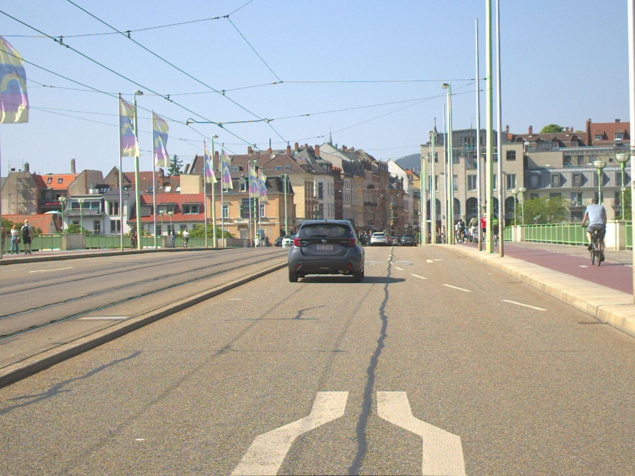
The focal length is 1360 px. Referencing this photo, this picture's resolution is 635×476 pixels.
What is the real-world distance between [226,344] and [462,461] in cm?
785

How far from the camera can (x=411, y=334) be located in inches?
699

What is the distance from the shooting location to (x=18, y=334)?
1700 cm

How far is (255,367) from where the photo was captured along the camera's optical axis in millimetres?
13773

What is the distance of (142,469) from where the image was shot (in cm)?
834

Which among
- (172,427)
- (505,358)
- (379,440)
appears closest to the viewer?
(379,440)

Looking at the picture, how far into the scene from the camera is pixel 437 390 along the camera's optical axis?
39.4ft

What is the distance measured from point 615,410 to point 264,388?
10.4 ft

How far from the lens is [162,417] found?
1048 centimetres

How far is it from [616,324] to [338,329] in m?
4.08

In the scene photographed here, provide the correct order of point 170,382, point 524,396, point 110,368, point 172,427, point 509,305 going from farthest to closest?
point 509,305 > point 110,368 > point 170,382 > point 524,396 > point 172,427

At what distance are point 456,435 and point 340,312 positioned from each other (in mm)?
11947

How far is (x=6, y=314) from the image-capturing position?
67.5ft

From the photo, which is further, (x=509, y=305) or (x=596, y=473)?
(x=509, y=305)

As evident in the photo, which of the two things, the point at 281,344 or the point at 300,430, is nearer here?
the point at 300,430

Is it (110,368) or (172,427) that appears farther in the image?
(110,368)

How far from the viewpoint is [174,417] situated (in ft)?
34.6

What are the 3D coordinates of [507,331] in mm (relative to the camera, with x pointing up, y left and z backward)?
(-1244, -2529, -18137)

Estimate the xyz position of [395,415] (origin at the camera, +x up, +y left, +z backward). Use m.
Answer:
(-1.37, -0.60, -10.55)

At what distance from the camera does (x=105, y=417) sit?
34.2 feet

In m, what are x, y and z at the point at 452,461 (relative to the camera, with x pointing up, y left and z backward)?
(-1.40, -0.86, -8.60)

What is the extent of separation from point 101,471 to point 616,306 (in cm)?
1346

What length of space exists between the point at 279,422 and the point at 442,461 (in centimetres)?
193
